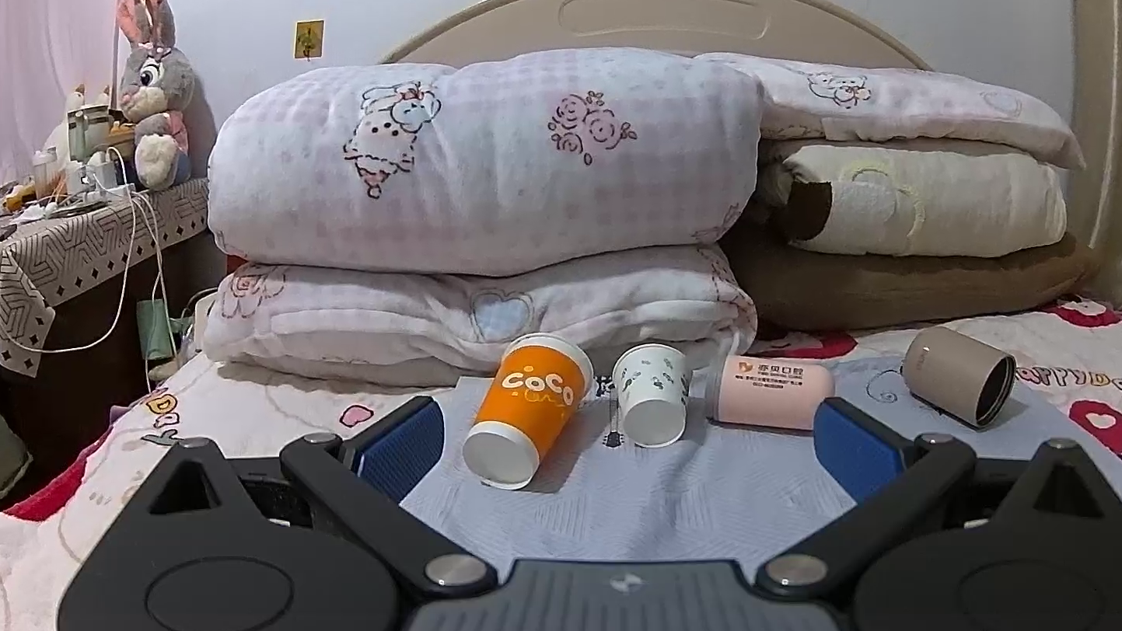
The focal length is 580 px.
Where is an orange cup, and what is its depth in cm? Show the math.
Pixel: (543, 378)
Opposite edges: (489, 387), (559, 432)
Apparent size = √((559 - 489)² + (432 - 387)²) = 83 px
True size ≈ 6.8 cm
Depth = focal length · true size / apparent size = 580 · 6.8 / 83 = 47.5 cm
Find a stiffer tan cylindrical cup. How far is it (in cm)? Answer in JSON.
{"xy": [954, 371], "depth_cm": 47.6}
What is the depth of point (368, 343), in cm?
56.8
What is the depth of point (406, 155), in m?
0.543
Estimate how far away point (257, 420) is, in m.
0.503
